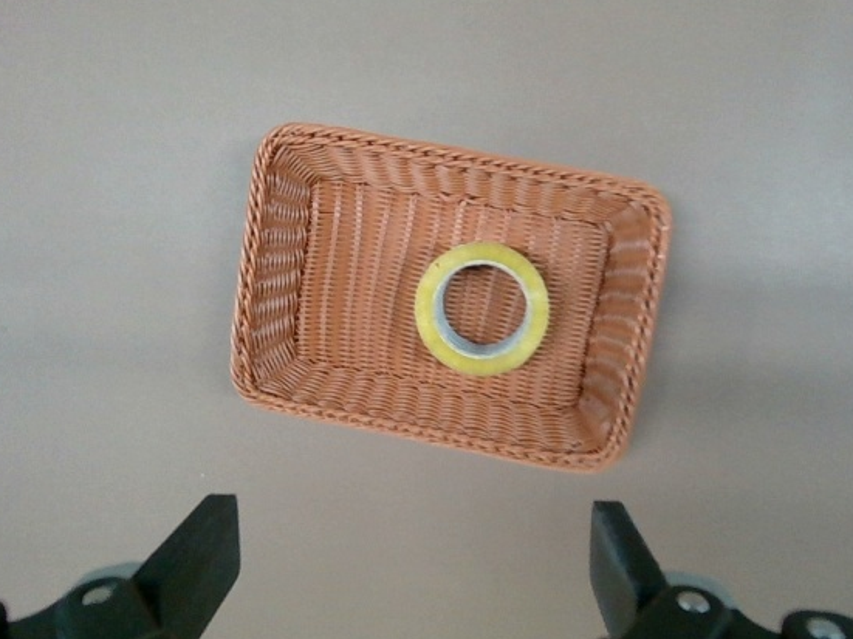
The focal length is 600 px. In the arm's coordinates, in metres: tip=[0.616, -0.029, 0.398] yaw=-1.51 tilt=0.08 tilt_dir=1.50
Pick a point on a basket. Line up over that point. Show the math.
Basket: at (279, 277)
Going straight down, the gripper lands at: (476, 343)
Gap right in the image ≈ -0.176 m
Gap up in the image ≈ 0.062 m
Image right, in the arm's axes = (cos(yaw), sin(yaw)) = (cos(-1.51), sin(-1.51)) = (0.061, -0.998)
Image up, in the arm's axes = (-sin(yaw), cos(yaw)) = (0.998, 0.061)
Move = gap right × image right + gap up × image up = -0.176 × (0.061, -0.998) + 0.062 × (0.998, 0.061) = (0.051, 0.179) m
Goal = tip + move = (0.616, -0.029) + (0.051, 0.179) = (0.667, 0.150) m
Distance to move = √(0.051² + 0.179²) = 0.186 m
Lined up before moving (within 0.02 m)? 0.186 ≥ 0.02, so no
